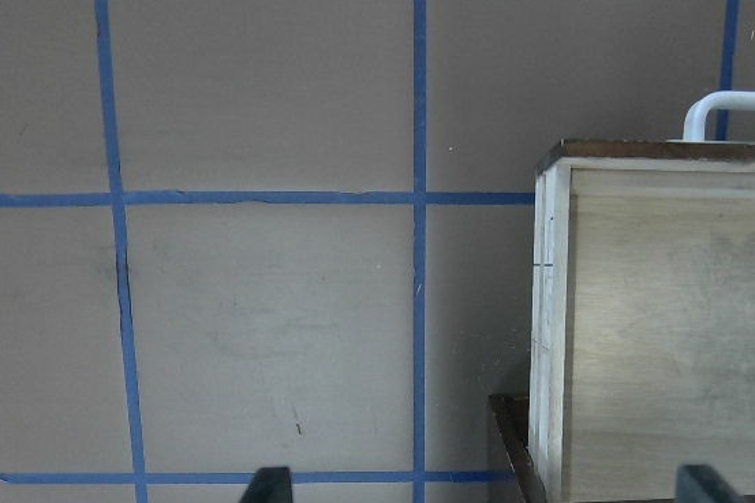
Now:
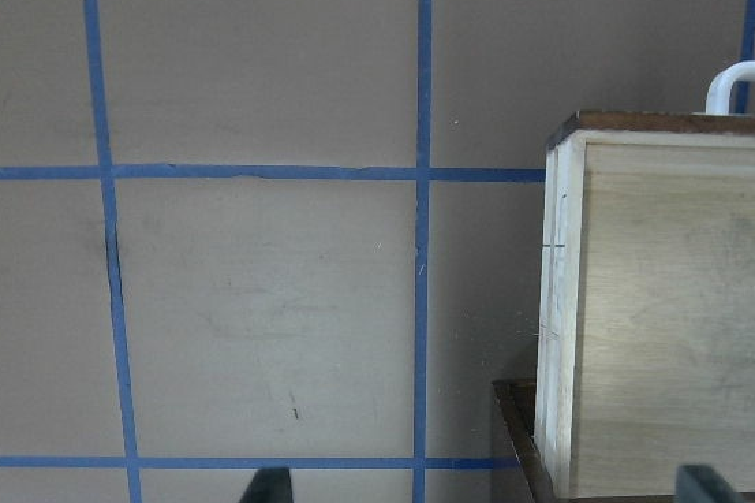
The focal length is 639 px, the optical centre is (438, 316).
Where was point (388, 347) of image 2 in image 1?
[387, 364]
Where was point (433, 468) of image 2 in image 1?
[432, 480]
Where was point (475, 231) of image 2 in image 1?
[470, 252]
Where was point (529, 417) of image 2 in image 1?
[523, 429]
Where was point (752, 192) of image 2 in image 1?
[731, 212]
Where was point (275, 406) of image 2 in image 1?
[278, 422]
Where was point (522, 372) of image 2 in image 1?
[517, 387]
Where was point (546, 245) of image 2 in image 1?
[536, 264]
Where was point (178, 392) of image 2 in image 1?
[185, 410]
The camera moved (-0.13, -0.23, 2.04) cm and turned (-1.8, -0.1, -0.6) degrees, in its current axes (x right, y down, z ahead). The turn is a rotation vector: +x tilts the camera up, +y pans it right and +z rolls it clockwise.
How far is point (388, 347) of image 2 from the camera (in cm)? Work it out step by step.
Match in image 1: (387, 364)
Lens distortion: small
Corrected for the turn = (387, 364) rotated by (1.8, 0.1, 0.6) degrees = (388, 343)
Disparity in y = 343 − 347 = -4 px, too small to triangulate
Depth by eye ≈ 51.2 cm
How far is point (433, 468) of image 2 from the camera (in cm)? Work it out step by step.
Match in image 1: (432, 480)
Lens distortion: small
Corrected for the turn = (432, 480) rotated by (1.8, 0.1, 0.6) degrees = (432, 459)
Disparity in y = 459 − 468 = -9 px, too small to triangulate
Depth by eye ≈ 53.5 cm
